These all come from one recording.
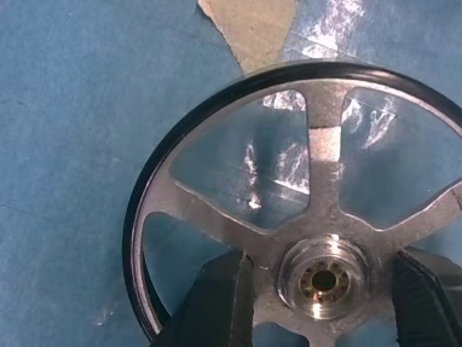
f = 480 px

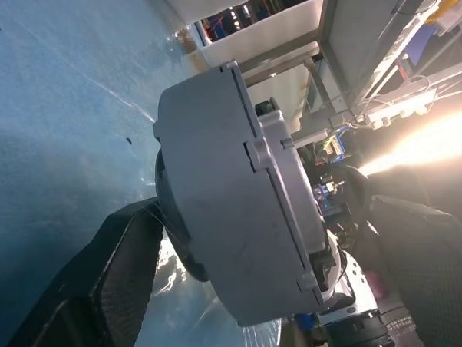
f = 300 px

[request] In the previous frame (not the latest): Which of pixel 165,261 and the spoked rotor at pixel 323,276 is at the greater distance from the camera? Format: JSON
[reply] {"value": "pixel 165,261"}
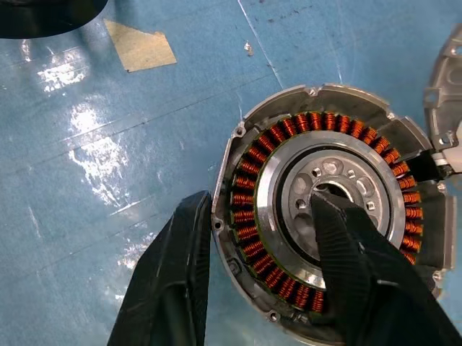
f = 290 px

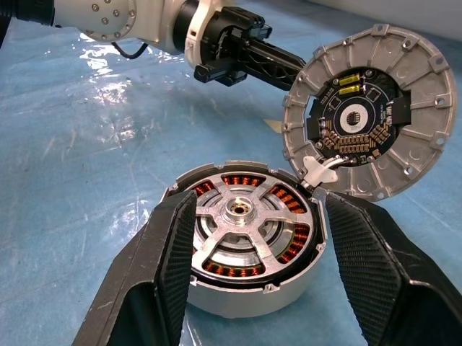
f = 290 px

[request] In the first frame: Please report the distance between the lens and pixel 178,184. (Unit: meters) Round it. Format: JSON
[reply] {"value_m": 0.11}
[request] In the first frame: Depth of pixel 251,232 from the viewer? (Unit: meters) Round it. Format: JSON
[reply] {"value_m": 0.11}
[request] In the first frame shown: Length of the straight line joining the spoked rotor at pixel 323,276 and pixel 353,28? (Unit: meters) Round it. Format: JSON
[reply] {"value_m": 0.07}
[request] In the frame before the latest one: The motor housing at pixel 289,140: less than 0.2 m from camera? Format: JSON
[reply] {"value": true}
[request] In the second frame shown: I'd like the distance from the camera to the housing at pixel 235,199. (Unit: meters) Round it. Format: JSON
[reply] {"value_m": 0.08}
